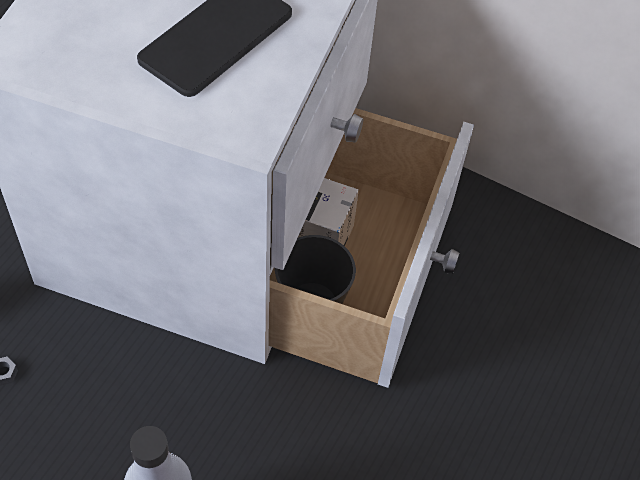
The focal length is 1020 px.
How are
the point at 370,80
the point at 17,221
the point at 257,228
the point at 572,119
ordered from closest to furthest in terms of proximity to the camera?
the point at 257,228, the point at 17,221, the point at 572,119, the point at 370,80

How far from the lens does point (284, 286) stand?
103.0cm

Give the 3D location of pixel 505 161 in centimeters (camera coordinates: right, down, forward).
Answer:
(22.7, -9.6, 125.2)

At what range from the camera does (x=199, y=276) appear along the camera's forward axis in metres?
1.023

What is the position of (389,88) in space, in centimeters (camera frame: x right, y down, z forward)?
(8.5, -18.6, 126.0)

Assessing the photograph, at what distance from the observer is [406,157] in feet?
3.907

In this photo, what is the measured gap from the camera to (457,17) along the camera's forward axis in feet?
3.665

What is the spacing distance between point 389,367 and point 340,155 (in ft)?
0.941

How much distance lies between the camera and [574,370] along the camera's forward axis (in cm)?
114.8

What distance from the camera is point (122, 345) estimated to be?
1137 mm

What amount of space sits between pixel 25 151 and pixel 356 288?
16.27 inches

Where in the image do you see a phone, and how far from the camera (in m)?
[211, 41], 0.911 m

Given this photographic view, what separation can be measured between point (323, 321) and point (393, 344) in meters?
0.075

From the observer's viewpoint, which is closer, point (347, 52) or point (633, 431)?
point (347, 52)

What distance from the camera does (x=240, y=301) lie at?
1.036 meters

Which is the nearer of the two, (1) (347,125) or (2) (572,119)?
(1) (347,125)

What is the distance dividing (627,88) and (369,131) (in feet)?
0.941

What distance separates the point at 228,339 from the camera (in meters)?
1.115
